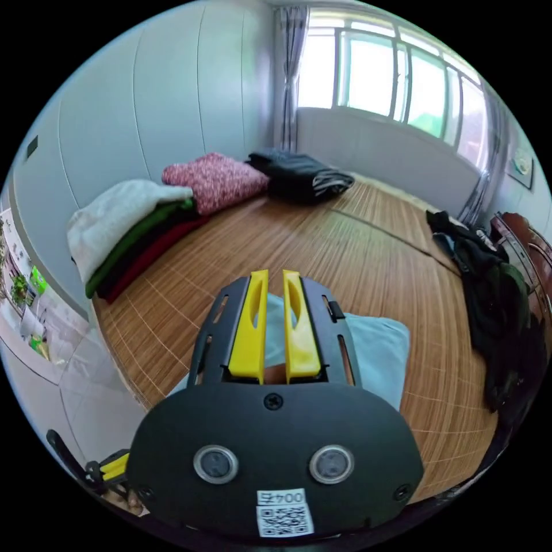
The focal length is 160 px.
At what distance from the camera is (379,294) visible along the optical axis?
30.9 cm

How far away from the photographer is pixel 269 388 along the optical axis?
4.8cm

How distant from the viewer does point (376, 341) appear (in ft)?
0.654

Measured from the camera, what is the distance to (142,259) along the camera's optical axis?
0.321 meters

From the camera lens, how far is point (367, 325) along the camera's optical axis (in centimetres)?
22.0

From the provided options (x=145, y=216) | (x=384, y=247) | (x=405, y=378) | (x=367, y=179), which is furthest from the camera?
(x=367, y=179)

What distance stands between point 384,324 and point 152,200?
1.747 feet

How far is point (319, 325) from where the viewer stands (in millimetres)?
77

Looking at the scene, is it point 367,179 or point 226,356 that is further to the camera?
point 367,179

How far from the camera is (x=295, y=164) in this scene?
510 mm

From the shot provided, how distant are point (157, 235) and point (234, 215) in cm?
25.3

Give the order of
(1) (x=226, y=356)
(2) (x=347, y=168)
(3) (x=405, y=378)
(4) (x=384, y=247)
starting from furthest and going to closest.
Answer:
(2) (x=347, y=168) → (4) (x=384, y=247) → (3) (x=405, y=378) → (1) (x=226, y=356)

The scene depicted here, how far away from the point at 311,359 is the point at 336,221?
0.514m

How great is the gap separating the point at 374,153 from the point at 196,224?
6.025 ft

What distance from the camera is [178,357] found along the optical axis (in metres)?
0.216

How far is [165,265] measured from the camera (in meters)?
0.350

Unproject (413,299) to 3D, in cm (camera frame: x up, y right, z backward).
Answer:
(-4.7, 33.3, -29.9)

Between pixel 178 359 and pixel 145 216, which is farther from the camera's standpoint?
pixel 145 216

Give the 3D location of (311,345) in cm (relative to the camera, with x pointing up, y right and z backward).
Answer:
(-3.0, 1.6, -6.9)

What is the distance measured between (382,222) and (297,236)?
37.3cm

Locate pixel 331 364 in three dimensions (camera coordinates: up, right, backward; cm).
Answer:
(-3.6, 2.3, -5.9)

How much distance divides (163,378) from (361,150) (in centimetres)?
212.5

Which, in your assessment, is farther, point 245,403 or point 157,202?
point 157,202
